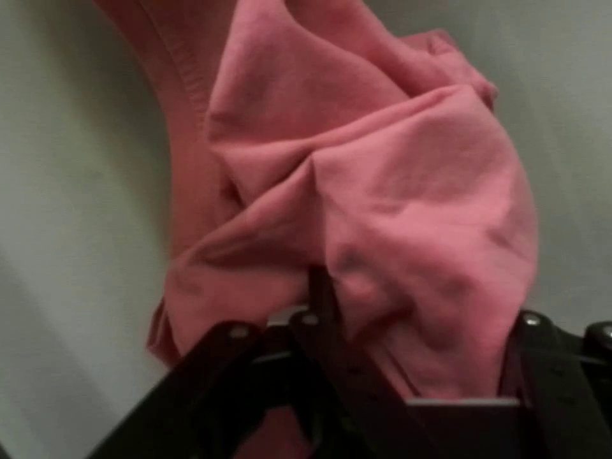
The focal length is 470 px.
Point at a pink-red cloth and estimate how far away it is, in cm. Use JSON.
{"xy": [347, 166], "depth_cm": 13.5}
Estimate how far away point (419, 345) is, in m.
0.139
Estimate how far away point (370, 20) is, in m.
0.147
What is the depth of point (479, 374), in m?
0.129
